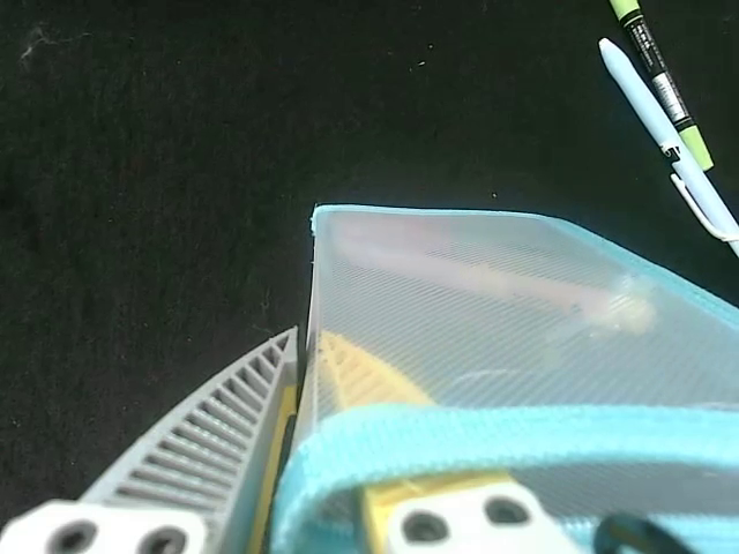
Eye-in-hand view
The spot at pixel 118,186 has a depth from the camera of 34.6 centimetres.
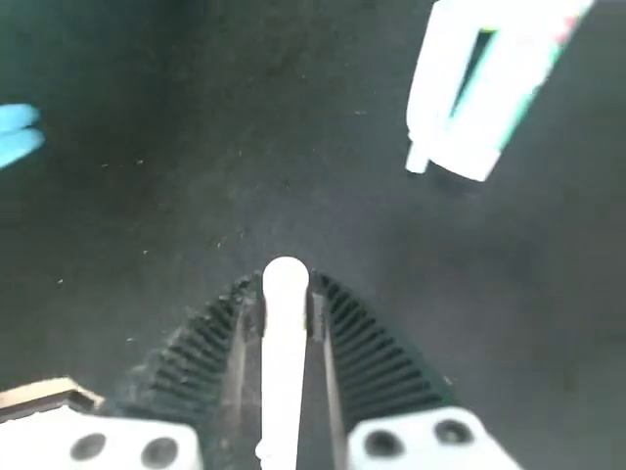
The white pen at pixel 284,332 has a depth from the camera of 12.9 centimetres.
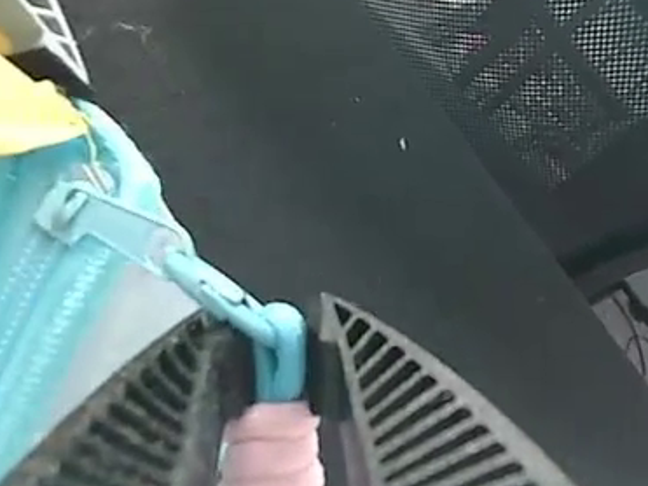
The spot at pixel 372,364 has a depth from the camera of 11.5 centimetres.
